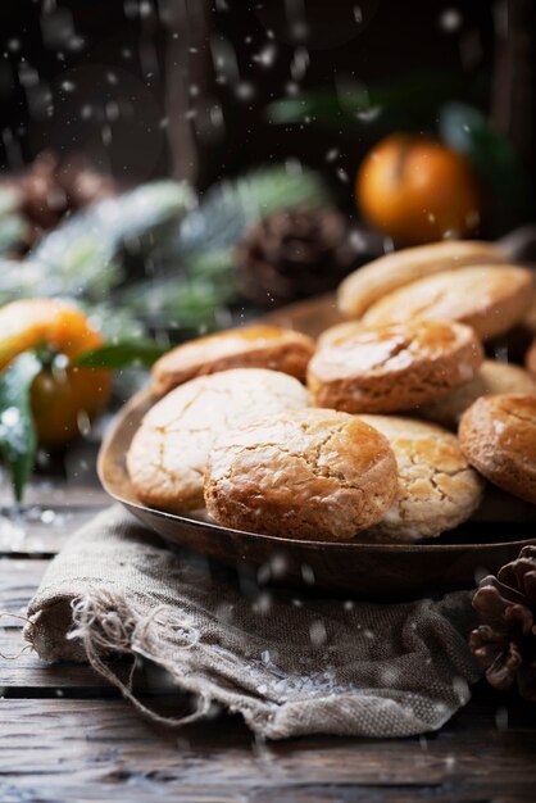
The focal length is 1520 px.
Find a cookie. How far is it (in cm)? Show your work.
Position in the image: (300, 476)
Edges: (205, 481), (395, 473)
Apparent size = sqrt((395 - 205)**2 + (481 - 473)**2) = 190 px
Actual size ~ 6.4 cm
Distance from the camera = focal length * actual size / apparent size = 1520 * 6.4 / 190 = 51.2 cm
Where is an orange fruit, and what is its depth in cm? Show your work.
Position in the image: (418, 190)
Edges: (360, 168), (480, 214)
Apparent size = sqrt((480 - 360)**2 + (214 - 168)**2) = 129 px
Actual size ~ 6.8 cm
Distance from the camera = focal length * actual size / apparent size = 1520 * 6.8 / 129 = 80.1 cm
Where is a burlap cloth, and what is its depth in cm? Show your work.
Position in the image: (253, 638)
Edges: (41, 588), (468, 692)
Apparent size = sqrt((468 - 41)**2 + (692 - 588)**2) = 439 px
Actual size ~ 14.9 cm
Distance from the camera = focal length * actual size / apparent size = 1520 * 14.9 / 439 = 51.6 cm
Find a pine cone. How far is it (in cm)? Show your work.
Position in the image: (294, 255)
Edges: (239, 280), (349, 231)
Apparent size = sqrt((349 - 239)**2 + (280 - 231)**2) = 120 px
Actual size ~ 6.3 cm
Distance from the camera = focal length * actual size / apparent size = 1520 * 6.3 / 120 = 79.8 cm
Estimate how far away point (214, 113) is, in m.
0.89
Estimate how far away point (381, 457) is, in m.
0.52
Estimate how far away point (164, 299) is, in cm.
71.0
